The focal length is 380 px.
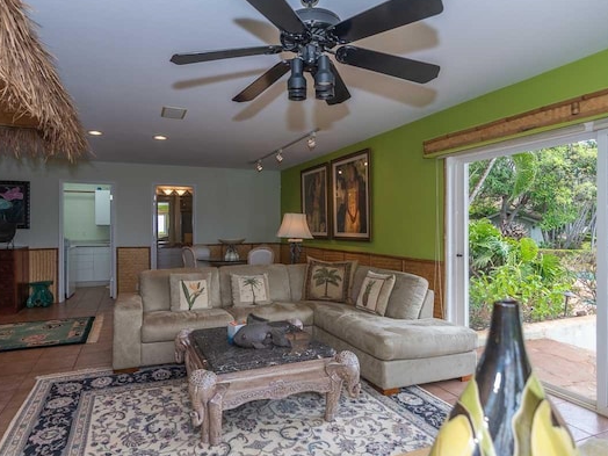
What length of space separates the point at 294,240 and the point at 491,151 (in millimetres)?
2661

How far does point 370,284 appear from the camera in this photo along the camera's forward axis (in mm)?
3775

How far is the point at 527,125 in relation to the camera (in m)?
2.96

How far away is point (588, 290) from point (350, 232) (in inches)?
109

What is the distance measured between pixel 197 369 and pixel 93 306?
4.29 meters

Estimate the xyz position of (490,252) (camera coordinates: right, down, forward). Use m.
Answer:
(1.77, 0.23, 3.74)

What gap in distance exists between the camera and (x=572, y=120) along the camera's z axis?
106 inches

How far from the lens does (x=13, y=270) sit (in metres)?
5.32

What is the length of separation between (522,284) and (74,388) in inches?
152

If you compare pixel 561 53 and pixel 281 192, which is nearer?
pixel 561 53

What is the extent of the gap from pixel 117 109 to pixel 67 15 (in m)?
1.70

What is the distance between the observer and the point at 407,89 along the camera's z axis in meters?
3.20

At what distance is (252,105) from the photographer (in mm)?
3505

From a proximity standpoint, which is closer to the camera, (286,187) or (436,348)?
(436,348)

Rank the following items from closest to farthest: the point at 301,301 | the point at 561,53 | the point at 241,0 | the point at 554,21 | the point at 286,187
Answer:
1. the point at 241,0
2. the point at 554,21
3. the point at 561,53
4. the point at 301,301
5. the point at 286,187

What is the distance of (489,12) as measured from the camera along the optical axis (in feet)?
6.62

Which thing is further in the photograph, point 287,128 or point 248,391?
point 287,128

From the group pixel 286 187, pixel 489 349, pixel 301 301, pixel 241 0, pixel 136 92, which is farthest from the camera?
pixel 286 187

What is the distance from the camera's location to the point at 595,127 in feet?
8.69

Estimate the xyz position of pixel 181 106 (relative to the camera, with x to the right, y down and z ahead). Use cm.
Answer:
(-114, -113, 345)

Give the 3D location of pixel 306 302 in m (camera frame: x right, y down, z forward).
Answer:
(0.02, 0.80, 4.13)

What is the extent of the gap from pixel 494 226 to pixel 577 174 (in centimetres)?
81

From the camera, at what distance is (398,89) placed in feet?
10.5
